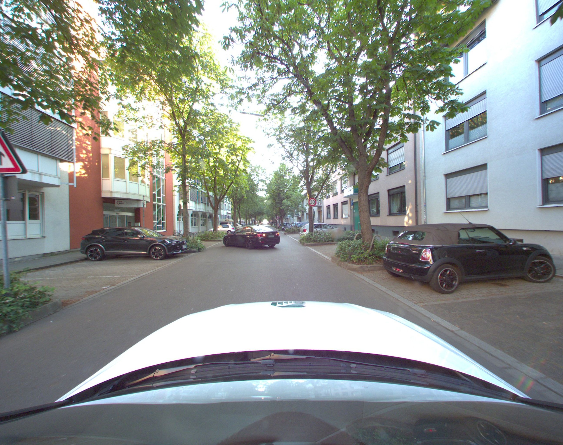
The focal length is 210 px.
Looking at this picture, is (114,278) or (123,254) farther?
(123,254)

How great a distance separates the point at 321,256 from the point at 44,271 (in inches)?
408

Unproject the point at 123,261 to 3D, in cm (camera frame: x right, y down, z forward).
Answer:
(-729, 177, 949)

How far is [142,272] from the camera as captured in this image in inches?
286

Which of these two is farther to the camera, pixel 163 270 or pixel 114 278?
pixel 163 270

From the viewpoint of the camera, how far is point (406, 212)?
548 inches

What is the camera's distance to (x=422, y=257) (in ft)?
14.6

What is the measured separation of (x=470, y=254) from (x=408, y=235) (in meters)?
1.22

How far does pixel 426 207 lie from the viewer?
12.0 metres

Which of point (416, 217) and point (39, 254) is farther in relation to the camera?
point (416, 217)

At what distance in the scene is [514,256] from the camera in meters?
4.71

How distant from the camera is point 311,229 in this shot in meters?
15.4

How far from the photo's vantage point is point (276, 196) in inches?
1585

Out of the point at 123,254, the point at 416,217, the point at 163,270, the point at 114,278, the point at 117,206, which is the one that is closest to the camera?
the point at 114,278

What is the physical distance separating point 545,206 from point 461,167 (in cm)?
357

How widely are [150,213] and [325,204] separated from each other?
75.0ft

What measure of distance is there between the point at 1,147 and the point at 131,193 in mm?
13247

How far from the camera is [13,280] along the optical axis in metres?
3.72

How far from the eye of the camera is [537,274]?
4934 mm

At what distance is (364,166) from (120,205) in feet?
55.0

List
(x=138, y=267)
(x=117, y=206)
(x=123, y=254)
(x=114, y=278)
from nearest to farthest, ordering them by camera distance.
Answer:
(x=114, y=278)
(x=138, y=267)
(x=123, y=254)
(x=117, y=206)

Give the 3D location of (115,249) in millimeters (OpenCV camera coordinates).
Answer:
(-7668, 1254, 9474)

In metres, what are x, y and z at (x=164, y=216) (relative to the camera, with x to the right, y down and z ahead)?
(-13.13, -0.48, 22.89)
